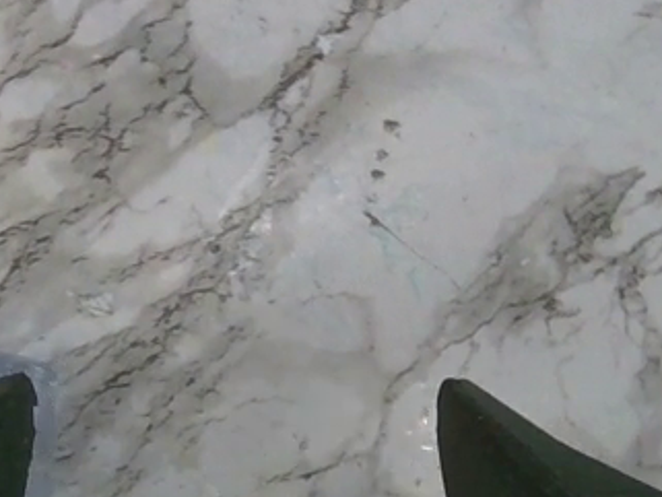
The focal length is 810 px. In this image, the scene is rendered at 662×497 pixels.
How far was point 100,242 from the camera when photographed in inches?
10.19

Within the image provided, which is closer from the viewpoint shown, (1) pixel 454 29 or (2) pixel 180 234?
(2) pixel 180 234

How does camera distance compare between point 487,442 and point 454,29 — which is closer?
point 487,442

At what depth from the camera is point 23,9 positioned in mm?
267

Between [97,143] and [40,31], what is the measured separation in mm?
43

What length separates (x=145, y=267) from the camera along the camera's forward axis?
26.1 cm

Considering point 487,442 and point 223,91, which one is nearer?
point 487,442

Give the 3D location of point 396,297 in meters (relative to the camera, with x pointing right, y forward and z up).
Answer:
(0.022, 0.283, -0.017)

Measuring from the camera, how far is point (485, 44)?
31.2 centimetres

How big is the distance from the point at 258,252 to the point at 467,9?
124 millimetres

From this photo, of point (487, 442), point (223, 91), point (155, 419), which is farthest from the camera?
point (223, 91)

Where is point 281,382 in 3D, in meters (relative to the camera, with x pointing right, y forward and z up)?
(-0.017, 0.266, -0.045)

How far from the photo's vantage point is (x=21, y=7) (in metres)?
0.27

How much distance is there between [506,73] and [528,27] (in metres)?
0.02

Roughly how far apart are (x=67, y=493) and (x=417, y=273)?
0.14 metres

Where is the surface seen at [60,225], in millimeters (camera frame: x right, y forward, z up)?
(-87, 256, 7)

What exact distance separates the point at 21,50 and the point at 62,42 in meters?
0.01

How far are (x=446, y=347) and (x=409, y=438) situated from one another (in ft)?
0.11

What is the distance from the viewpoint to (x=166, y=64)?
27.7 centimetres

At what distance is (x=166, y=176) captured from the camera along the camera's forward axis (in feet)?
0.88

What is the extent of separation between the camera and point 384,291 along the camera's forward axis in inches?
11.10

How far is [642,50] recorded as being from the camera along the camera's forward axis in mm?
331

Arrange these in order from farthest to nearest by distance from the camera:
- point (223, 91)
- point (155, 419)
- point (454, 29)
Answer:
point (454, 29), point (223, 91), point (155, 419)
